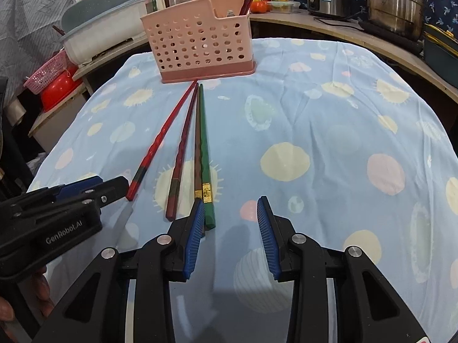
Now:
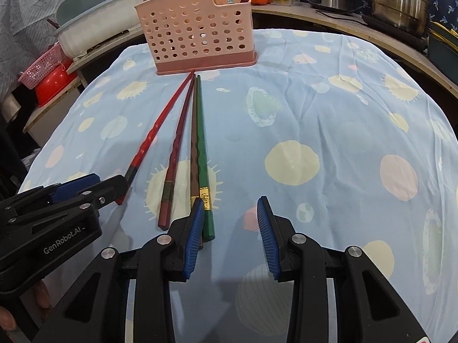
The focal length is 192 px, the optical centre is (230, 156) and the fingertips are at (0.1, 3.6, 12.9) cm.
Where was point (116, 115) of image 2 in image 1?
[124, 120]
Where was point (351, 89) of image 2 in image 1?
[343, 94]
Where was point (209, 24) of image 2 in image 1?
[210, 36]
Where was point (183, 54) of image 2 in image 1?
[186, 64]
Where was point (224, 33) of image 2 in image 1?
[225, 44]
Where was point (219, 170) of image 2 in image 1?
[220, 169]
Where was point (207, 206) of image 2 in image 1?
[209, 199]
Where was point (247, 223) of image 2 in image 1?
[244, 213]
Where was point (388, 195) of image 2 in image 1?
[375, 190]
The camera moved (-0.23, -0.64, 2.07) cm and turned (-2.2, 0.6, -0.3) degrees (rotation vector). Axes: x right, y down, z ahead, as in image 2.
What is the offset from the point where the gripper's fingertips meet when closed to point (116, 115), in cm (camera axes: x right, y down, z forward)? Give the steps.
Same point in image 1: (124, 120)
Lens distortion: too large to triangulate
Depth by eye ≈ 24.7 cm
Right of the camera ≈ -17.3 cm
Down from the camera ≈ -6.3 cm
Offset = (right, down, depth) − fingertips = (-17.3, -6.3, 24.7) − (0.1, 3.6, 12.9) = (-17.4, -9.9, 11.8) cm
Would the fingertips close on that exact spot? no
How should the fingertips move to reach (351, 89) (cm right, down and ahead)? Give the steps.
Same point in image 1: (343, 94)
Lens distortion: too large to triangulate
Depth by eye ≈ 20.3 cm
Right of the camera ≈ 15.9 cm
Down from the camera ≈ -8.9 cm
Offset = (right, down, depth) − fingertips = (15.9, -8.9, 20.3) − (0.1, 3.6, 12.9) = (15.8, -12.5, 7.4) cm
Would the fingertips close on that exact spot? no
